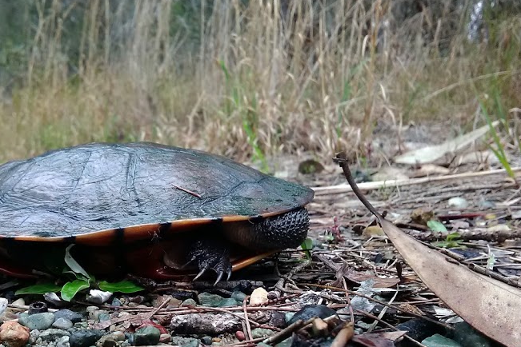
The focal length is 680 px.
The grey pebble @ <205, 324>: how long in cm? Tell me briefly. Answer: Tip to tip, the grey pebble @ <205, 324> measures about 3.2cm.
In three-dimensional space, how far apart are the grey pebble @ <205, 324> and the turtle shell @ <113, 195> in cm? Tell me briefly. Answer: The real-world distance between the grey pebble @ <205, 324> and the turtle shell @ <113, 195> is approximately 9.7cm.
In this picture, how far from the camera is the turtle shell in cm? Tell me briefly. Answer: The camera sees the turtle shell at a depth of 37.0cm.
